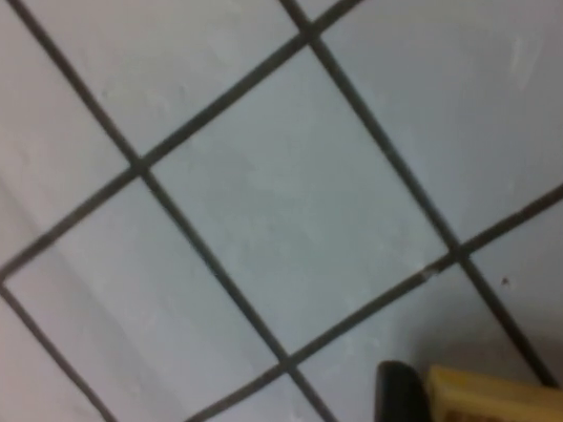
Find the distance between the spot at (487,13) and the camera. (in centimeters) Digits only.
11.6

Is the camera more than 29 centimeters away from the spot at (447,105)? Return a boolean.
False

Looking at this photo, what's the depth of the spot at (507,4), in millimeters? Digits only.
116

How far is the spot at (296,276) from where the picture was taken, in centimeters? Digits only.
13.1

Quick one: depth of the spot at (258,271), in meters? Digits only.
0.132

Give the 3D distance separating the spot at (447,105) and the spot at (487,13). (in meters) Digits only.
0.017

